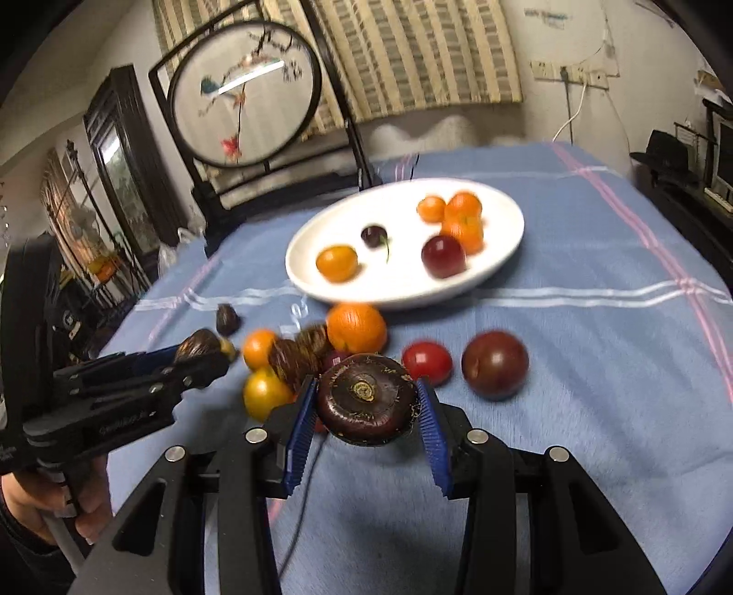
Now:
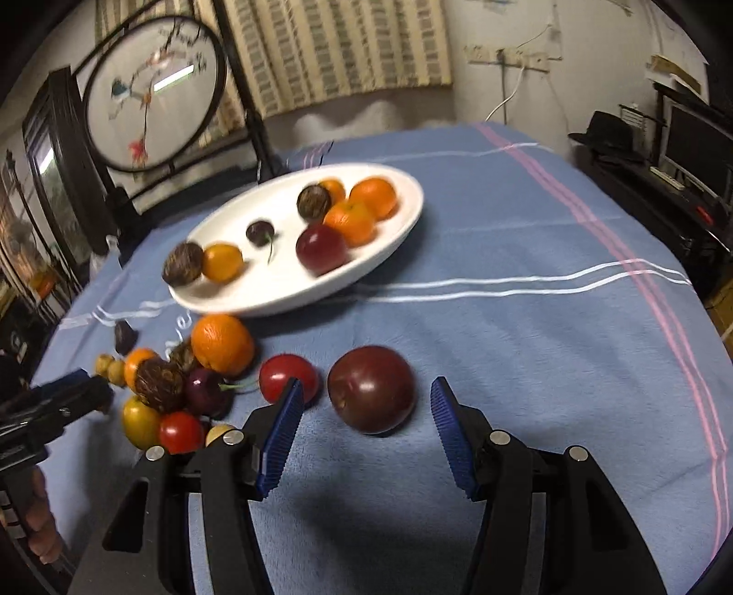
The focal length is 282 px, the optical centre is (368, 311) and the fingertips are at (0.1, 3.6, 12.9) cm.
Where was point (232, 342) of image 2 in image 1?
[372, 327]
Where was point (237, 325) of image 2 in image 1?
[377, 314]
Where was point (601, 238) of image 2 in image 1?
[663, 260]
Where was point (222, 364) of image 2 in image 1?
[362, 346]
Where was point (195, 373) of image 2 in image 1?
[331, 353]
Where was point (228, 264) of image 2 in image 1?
[346, 261]
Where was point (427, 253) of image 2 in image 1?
[527, 264]
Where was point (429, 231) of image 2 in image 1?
[526, 246]
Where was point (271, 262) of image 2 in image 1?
[388, 262]
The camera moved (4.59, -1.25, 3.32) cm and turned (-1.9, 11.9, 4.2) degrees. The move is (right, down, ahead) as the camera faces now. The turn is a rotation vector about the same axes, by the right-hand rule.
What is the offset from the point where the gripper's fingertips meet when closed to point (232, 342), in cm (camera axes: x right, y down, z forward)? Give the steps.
Match in image 1: (372, 327)
Lens distortion: too large to triangulate
Depth by eye ~ 15.3 cm
Right of the camera ~ -8.1 cm
Down from the camera ~ 1.8 cm
From the fingertips = (right, down, depth) - fingertips = (-8.1, 1.8, 15.3) - (0.1, 3.6, 12.9) = (-8.2, -1.8, 2.4) cm
Would the fingertips close on that exact spot? no
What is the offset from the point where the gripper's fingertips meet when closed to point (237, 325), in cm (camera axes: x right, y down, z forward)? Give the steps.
Match in image 1: (377, 314)
Lens distortion: too large to triangulate
Depth by eye ~ 16.0 cm
Right of the camera ~ -8.0 cm
Down from the camera ~ 0.9 cm
From the fingertips = (right, down, depth) - fingertips = (-8.0, 0.9, 16.0) - (0.1, 3.6, 12.9) = (-8.1, -2.7, 3.1) cm
Would the fingertips close on that exact spot? no
